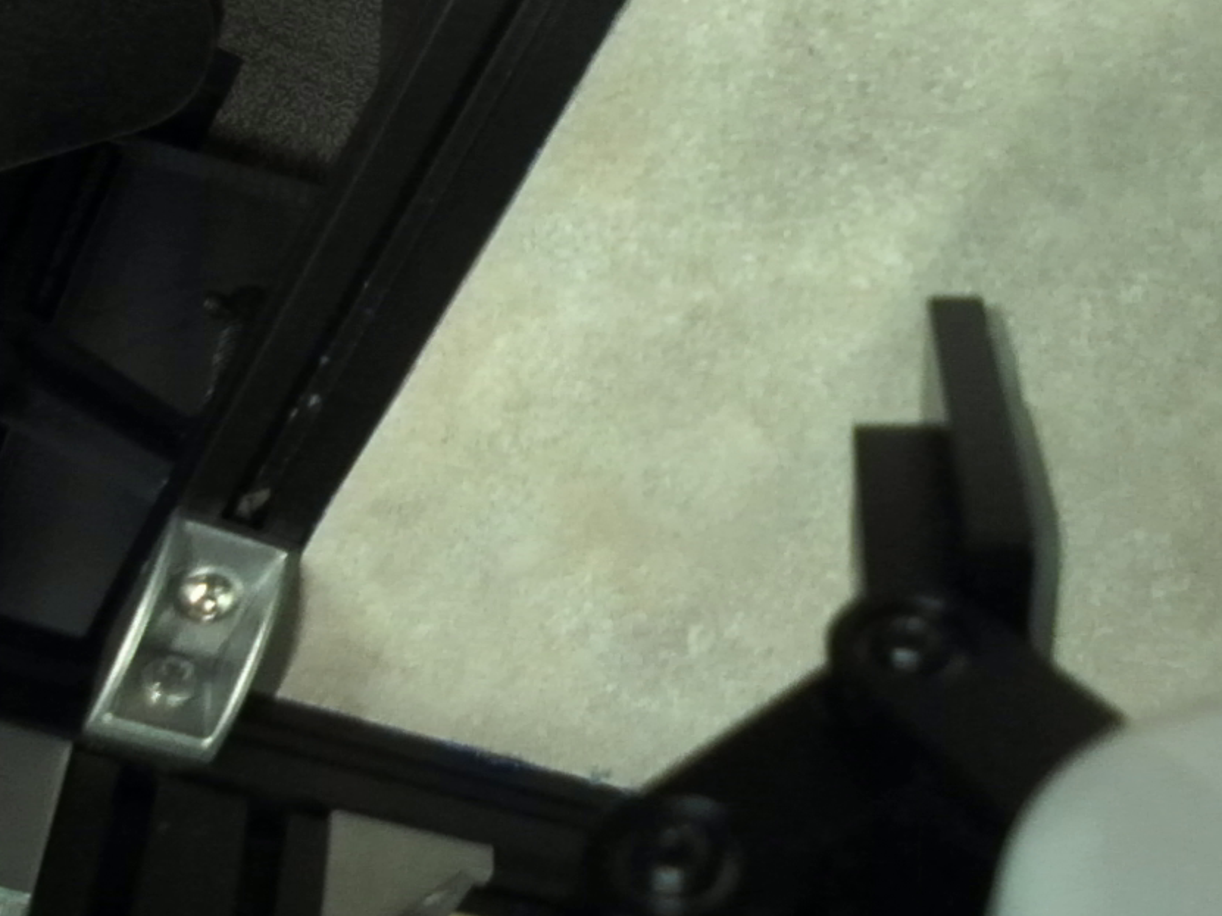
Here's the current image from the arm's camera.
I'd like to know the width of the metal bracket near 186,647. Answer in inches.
0.8 inches
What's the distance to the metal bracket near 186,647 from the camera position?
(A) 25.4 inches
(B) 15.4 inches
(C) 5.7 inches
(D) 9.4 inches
D
